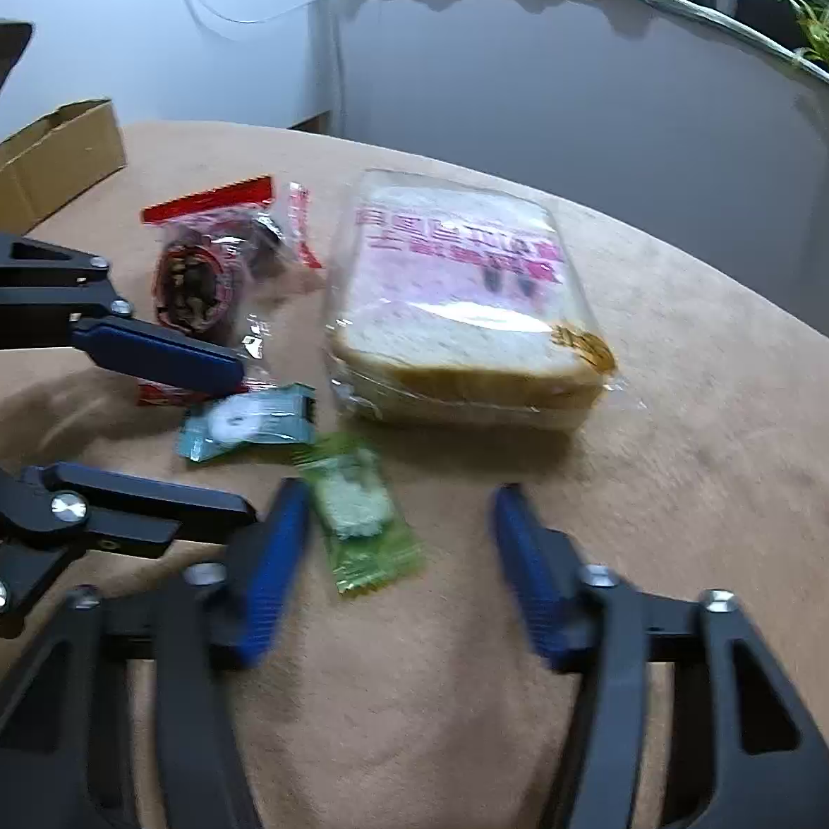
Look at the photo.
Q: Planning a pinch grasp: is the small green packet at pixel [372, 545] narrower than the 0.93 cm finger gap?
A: No.
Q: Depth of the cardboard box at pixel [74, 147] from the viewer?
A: Around 23.4 cm.
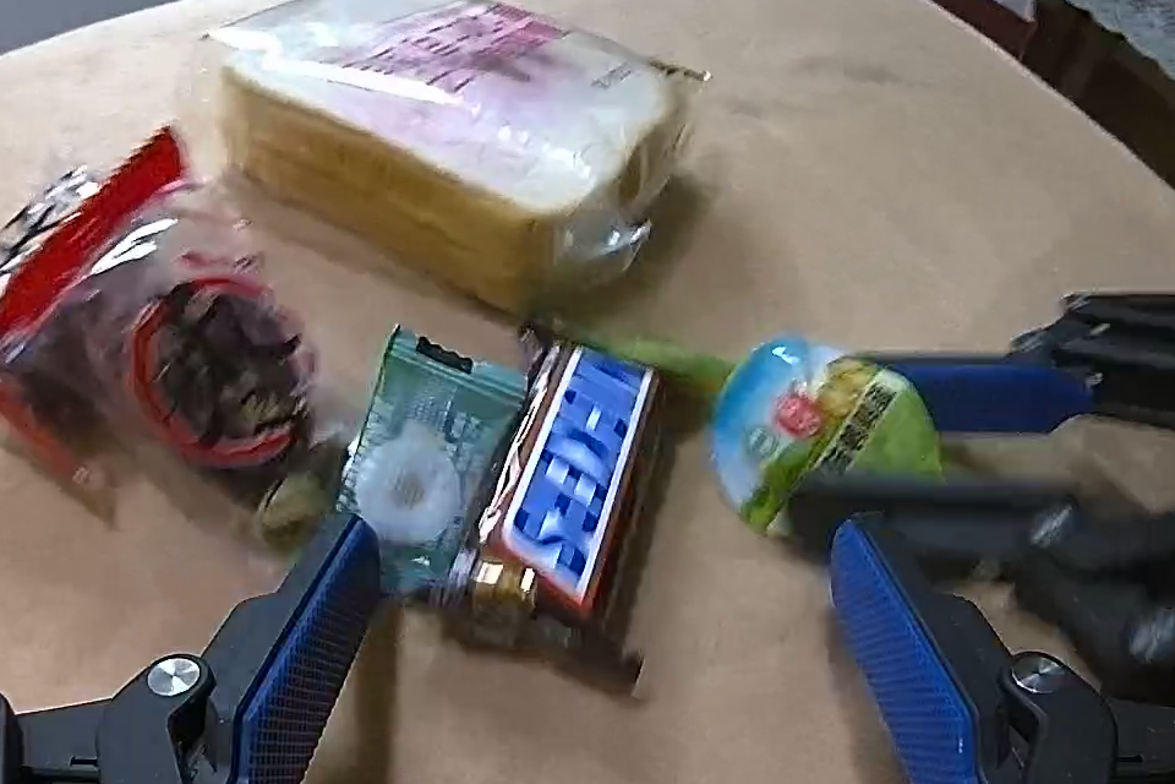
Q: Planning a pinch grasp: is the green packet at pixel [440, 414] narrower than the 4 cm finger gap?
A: Yes.
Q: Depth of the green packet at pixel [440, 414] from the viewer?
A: Around 12.3 cm.
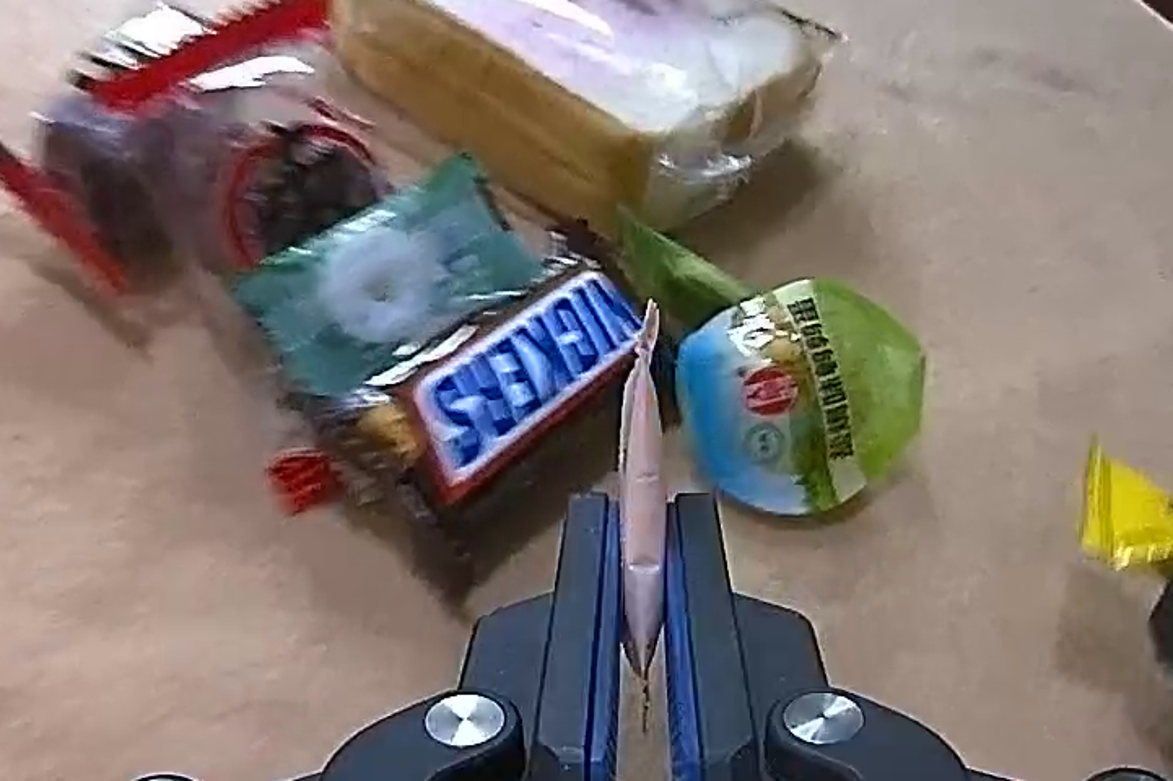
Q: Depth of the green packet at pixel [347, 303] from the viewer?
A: Around 15.2 cm.
